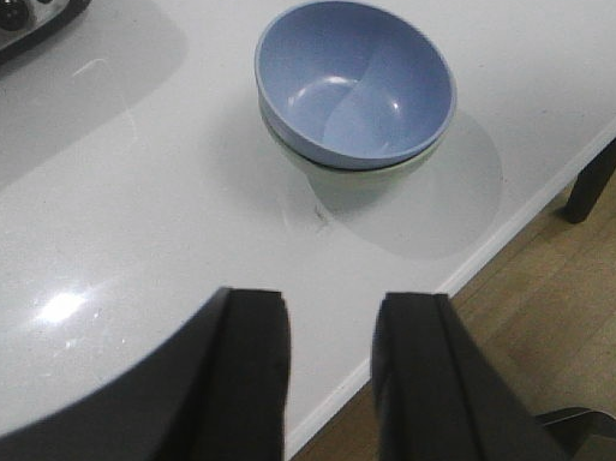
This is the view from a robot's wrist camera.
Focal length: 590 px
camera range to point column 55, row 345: 0.387 metres
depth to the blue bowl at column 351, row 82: 0.441 metres
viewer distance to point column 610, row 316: 1.155 metres
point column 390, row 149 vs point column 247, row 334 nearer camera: point column 247, row 334
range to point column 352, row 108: 0.434 metres
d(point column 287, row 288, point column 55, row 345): 0.149 metres
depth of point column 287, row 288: 0.395 metres
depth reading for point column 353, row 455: 1.070 metres
